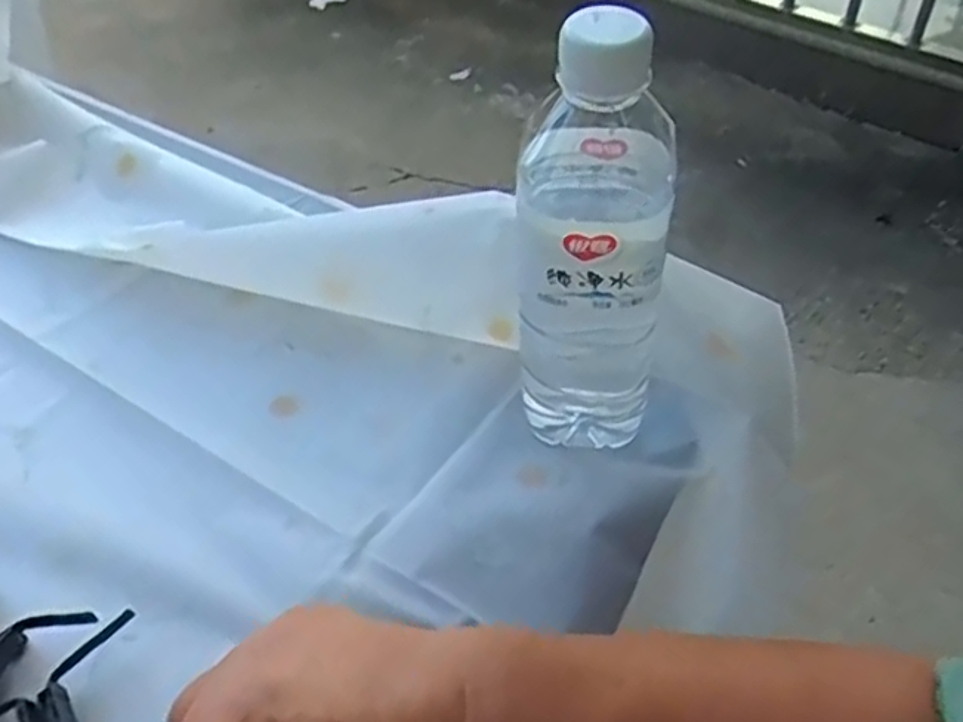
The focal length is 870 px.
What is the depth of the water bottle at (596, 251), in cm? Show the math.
Edge pixels: (596, 3), (596, 448)
Actual size ≈ 18.9 cm
Apparent size = 448 - 3 = 445 px
Distance from the camera = focal length × actual size / apparent size = 870 × 18.9 / 445 = 37.0 cm
